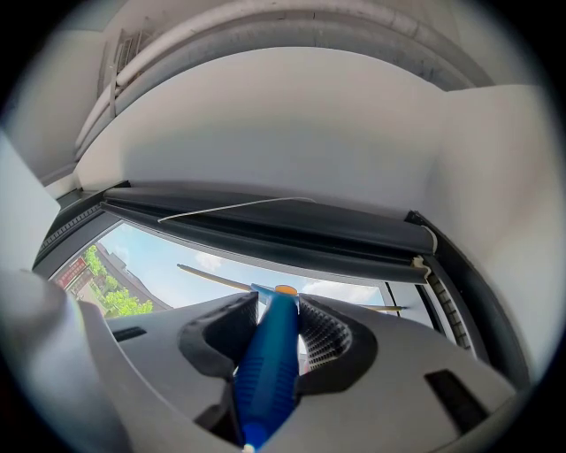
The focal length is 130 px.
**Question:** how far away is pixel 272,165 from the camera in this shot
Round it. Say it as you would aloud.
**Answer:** Twenty-two centimetres.

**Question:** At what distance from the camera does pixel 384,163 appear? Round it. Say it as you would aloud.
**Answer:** Seventeen centimetres.

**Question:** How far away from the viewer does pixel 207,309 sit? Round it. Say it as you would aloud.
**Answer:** Six centimetres.

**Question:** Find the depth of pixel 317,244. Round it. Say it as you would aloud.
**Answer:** Fourteen centimetres.

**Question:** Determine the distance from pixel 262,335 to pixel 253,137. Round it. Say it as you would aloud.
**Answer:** Twenty-six centimetres.

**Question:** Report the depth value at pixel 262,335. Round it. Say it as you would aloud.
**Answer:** Seven centimetres.

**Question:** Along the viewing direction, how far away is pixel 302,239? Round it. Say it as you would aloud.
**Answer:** Fifteen centimetres.

